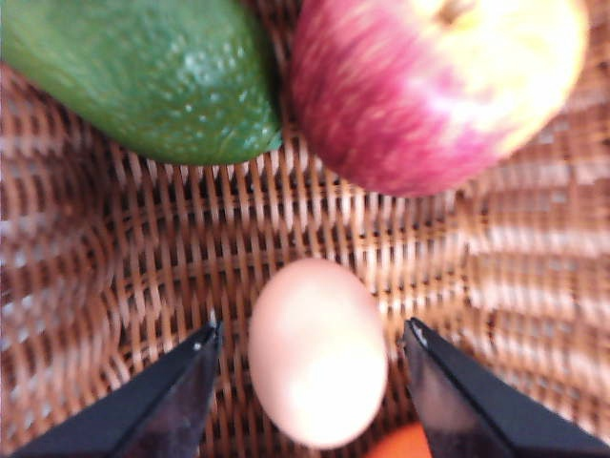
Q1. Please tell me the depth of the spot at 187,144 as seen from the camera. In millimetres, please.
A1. Maybe 113 mm.

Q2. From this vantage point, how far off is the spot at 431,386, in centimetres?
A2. Estimated at 10 cm.

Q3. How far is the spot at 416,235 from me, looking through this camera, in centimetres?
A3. The camera is 17 cm from the spot at 416,235.

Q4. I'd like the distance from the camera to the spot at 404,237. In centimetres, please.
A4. 16 cm or so.

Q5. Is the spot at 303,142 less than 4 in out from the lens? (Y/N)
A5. N.

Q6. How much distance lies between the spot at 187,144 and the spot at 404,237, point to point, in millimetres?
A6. Just about 88 mm.

